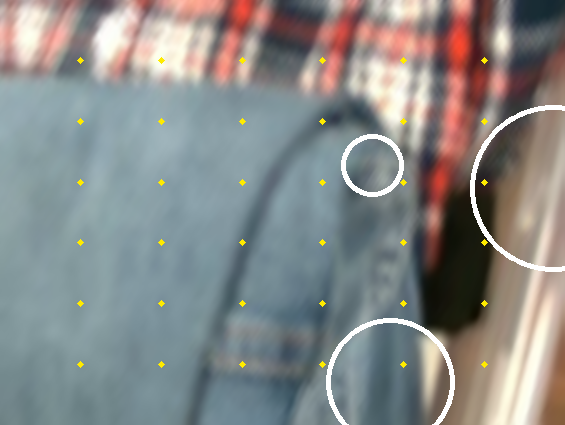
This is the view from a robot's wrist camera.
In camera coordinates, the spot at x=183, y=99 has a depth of 216 millimeters.
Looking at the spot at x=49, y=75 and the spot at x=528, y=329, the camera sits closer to the spot at x=49, y=75.
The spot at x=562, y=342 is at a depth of 294 millimeters.
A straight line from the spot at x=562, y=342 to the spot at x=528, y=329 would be 13 millimeters long.
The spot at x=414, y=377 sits 198 millimeters from the camera.
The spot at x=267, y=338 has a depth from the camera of 192 millimeters.
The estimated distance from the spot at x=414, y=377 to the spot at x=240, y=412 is 49 millimeters.
